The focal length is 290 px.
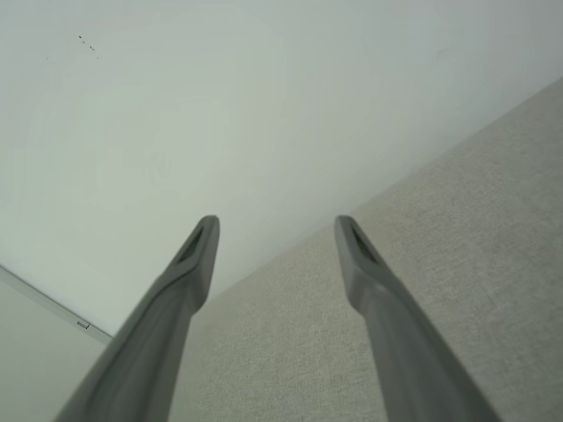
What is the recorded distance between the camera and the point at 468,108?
510mm

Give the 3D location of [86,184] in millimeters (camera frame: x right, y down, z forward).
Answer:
(-455, -62, 654)

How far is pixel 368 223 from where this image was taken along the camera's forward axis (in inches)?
15.26

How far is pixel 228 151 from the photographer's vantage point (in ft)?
1.924

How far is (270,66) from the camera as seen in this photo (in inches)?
19.78

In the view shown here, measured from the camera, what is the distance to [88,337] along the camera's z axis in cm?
89.4

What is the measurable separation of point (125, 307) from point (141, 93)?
2.118ft

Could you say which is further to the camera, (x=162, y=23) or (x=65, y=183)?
(x=65, y=183)

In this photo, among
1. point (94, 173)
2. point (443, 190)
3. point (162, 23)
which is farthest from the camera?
point (94, 173)

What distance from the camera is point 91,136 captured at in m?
0.594

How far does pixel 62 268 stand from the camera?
2.620 feet

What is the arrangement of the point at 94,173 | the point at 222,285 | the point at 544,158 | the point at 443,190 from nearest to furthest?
the point at 544,158
the point at 443,190
the point at 94,173
the point at 222,285

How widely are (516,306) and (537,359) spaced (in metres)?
0.036

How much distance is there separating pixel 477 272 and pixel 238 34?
48.8 cm

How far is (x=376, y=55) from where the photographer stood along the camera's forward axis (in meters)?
0.482

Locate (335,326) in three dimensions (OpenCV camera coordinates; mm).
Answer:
(53, 114, 287)

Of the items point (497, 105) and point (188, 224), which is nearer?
point (497, 105)

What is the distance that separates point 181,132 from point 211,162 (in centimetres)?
8.4

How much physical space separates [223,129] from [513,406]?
54.6cm

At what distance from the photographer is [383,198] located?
0.418 m

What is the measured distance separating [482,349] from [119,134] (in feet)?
2.179

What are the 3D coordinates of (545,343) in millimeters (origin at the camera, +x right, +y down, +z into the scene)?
(157, 79, 168)

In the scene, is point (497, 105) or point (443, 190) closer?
point (443, 190)
